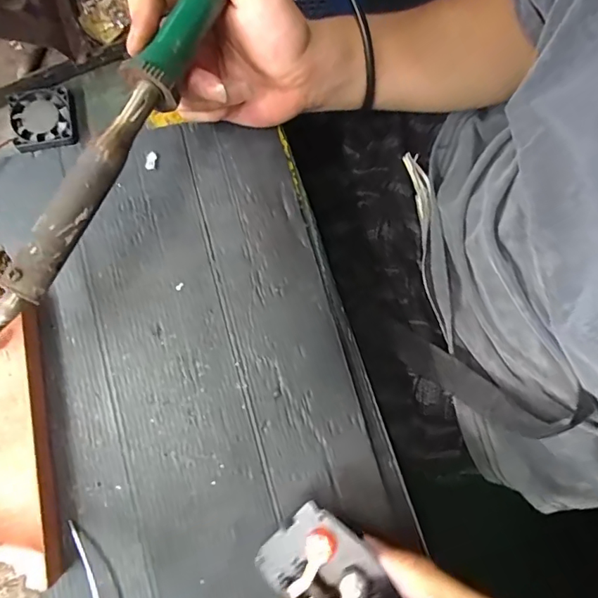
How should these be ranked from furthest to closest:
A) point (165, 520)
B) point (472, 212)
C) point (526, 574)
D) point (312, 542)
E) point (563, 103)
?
point (526, 574)
point (472, 212)
point (563, 103)
point (165, 520)
point (312, 542)

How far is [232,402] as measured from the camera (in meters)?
0.302

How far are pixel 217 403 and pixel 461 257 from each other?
0.713 feet

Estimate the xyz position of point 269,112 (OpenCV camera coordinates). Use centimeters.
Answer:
(-2.1, -12.4, 30.8)

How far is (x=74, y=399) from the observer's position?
290 mm

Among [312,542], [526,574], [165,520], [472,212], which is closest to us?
[312,542]

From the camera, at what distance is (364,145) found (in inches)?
17.76

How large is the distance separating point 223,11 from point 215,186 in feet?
0.343

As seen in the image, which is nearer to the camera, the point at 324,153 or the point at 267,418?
the point at 267,418

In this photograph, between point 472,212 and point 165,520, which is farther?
point 472,212

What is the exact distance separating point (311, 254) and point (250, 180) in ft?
0.212

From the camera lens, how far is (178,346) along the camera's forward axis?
0.301 meters

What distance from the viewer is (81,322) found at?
29.7 cm

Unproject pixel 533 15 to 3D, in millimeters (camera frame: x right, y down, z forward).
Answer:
(170, -208, 351)

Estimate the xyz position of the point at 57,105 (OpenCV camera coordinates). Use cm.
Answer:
(-16.6, -13.3, 30.5)

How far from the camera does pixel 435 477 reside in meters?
0.405

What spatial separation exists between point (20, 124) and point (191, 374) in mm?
204

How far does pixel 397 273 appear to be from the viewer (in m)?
0.397

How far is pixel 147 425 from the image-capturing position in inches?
11.60

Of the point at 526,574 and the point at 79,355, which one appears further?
the point at 526,574

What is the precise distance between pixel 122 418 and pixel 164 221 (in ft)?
0.416

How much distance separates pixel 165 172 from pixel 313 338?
149mm

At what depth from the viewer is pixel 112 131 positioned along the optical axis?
22.3 centimetres
